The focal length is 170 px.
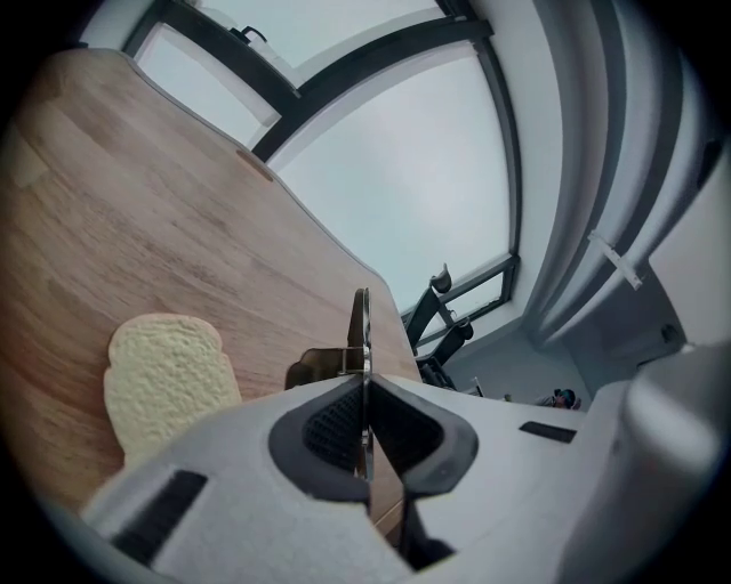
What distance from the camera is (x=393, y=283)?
141.5 cm

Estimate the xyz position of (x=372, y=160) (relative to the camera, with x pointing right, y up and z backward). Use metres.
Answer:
(0.030, 0.613, -0.692)

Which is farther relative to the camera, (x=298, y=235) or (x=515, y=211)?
(x=515, y=211)

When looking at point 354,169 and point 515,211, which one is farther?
point 515,211

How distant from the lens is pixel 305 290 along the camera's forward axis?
0.29 meters

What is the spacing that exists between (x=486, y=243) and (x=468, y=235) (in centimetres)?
24.4

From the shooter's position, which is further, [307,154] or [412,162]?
[412,162]

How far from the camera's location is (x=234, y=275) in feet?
0.59

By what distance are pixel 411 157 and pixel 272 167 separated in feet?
2.15

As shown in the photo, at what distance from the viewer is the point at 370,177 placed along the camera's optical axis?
755mm

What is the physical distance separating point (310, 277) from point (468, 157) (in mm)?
1044

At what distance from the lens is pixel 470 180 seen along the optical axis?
32.38 inches

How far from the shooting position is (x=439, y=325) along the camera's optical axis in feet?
7.36

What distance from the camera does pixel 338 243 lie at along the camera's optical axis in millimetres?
538

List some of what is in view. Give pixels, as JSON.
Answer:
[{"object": "thin metal plate", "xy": [362, 332]}, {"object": "bread", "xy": [166, 378]}]

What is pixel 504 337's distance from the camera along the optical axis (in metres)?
2.52

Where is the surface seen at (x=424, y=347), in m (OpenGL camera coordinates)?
(0.864, -0.850, -2.433)
